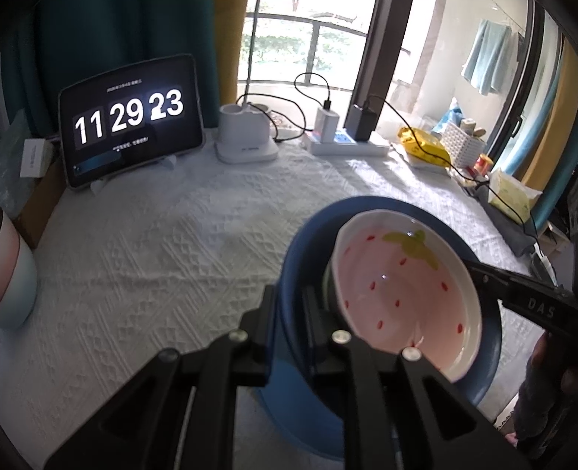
From the viewpoint of this photo, pixel (376, 380) is 5.4 centimeters away.
Pixel (275, 433) has a depth from the camera of 12.9 centimeters.
The depth at pixel (271, 61) is 145.2 centimeters.
Of pixel (326, 395) and pixel (133, 104), the more remote from the camera is pixel (133, 104).
Along the camera's viewing axis, pixel (237, 428) is 12.7 centimeters out.
Along the camera's viewing axis, pixel (368, 138) is 41.1 centimeters out.
Taking depth into account, pixel (326, 395) and pixel (271, 61) are 201.5 centimeters apart.
